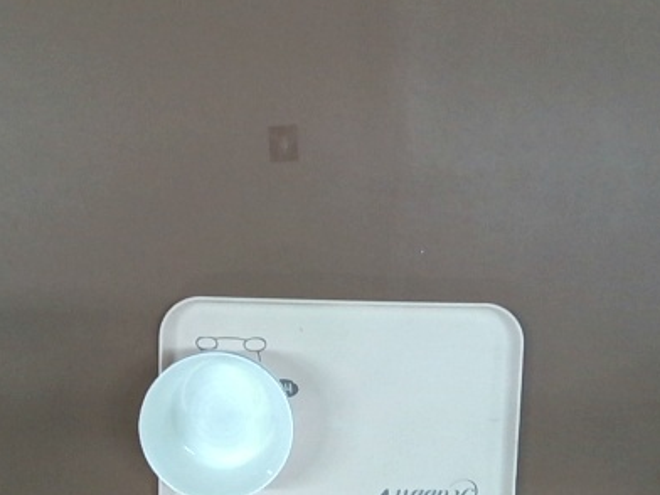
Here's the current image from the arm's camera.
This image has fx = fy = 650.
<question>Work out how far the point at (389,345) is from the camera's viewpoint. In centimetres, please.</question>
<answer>Approximately 55.7 cm.</answer>
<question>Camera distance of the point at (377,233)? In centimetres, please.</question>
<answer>Somewhere near 55.4 cm.</answer>
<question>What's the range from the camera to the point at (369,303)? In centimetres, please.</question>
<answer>Estimated at 55.5 cm.</answer>
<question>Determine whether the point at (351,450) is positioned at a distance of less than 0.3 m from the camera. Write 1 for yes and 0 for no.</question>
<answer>0</answer>
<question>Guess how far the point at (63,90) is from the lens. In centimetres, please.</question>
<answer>53.1 cm from the camera.</answer>
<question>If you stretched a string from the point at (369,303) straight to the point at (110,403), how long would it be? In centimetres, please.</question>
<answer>approx 23.8 cm</answer>
